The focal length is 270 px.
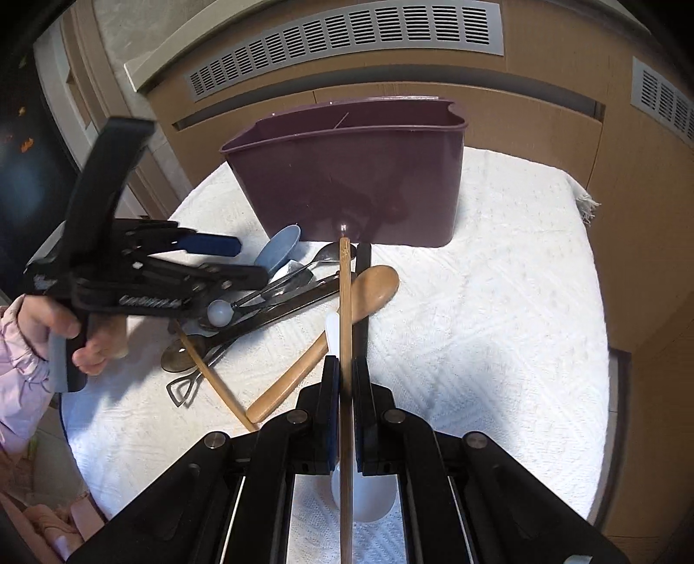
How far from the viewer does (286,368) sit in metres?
0.175

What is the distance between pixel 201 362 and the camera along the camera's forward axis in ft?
0.576

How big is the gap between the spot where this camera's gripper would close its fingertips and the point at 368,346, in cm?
4.6

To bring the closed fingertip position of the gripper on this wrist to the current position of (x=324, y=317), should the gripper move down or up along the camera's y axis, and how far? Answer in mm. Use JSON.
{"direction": "up", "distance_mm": 20}

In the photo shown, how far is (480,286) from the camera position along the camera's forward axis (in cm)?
18.1

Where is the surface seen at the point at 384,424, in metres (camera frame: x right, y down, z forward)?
(0.013, 0.042, 0.078)

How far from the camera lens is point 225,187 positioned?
36.2cm

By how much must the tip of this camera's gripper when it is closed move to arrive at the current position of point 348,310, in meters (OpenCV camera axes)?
(0.001, -0.028, 0.022)

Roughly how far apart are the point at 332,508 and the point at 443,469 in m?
0.101

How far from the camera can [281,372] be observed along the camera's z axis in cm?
17.3

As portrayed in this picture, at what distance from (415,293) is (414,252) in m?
0.040

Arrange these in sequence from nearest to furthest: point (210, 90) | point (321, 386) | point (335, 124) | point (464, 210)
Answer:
point (321, 386), point (335, 124), point (464, 210), point (210, 90)

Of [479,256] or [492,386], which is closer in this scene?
[492,386]

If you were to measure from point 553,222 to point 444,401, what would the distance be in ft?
0.694

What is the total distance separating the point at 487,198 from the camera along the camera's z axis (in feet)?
0.775

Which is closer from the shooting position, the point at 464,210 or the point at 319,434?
the point at 319,434

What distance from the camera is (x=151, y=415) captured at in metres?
0.166

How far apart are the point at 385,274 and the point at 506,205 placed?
159mm

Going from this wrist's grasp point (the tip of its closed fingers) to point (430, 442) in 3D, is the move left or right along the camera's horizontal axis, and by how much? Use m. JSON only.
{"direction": "right", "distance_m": 0.024}

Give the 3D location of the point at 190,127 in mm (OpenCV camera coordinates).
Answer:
(-382, -411, 479)

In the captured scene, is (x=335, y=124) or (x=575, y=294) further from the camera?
(x=335, y=124)

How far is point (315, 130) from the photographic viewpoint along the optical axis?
0.215 m

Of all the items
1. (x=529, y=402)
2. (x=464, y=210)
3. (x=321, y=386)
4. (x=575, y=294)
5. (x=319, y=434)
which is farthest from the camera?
(x=464, y=210)

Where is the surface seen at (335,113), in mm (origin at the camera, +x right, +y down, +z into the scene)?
(-9, -163, 199)

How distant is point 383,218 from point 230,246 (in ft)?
0.447

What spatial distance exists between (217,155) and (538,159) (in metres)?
0.660

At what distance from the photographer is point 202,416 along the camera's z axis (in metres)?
0.162
